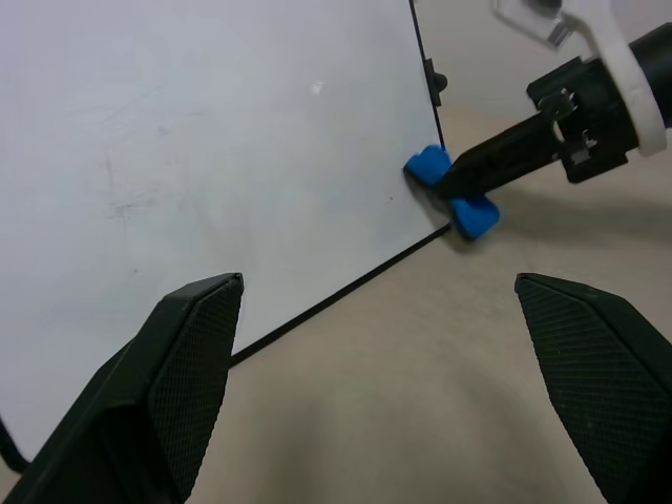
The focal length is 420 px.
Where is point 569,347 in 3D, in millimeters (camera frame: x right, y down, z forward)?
(47, 19, 82)

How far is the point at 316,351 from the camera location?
0.199 meters

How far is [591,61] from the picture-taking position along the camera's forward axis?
0.203 metres

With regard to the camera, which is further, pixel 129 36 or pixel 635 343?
pixel 129 36

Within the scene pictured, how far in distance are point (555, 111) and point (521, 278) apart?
14.0cm

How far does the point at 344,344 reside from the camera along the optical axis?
7.98 inches

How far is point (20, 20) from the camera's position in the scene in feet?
0.458

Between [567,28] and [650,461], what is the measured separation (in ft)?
0.716

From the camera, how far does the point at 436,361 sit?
0.629 feet

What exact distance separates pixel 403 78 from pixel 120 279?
21.5 cm

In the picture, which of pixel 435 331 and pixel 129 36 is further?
pixel 435 331

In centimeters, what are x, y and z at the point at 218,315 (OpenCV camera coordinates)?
(-2.5, 1.3, 8.8)

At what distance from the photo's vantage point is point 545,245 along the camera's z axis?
0.278 m

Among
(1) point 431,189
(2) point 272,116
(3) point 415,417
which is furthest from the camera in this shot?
(1) point 431,189

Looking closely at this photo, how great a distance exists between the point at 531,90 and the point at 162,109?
18.4cm

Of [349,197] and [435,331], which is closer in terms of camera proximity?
[435,331]

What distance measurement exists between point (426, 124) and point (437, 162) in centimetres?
3.8

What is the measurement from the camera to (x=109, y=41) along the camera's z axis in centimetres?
15.8

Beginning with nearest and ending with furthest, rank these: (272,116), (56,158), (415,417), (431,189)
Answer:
(56,158)
(415,417)
(272,116)
(431,189)

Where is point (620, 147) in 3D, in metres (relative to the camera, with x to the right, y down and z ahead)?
(0.145, -0.054, 0.209)

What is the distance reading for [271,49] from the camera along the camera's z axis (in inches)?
8.09

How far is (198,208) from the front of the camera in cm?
18.1

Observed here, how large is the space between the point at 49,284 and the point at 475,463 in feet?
0.536
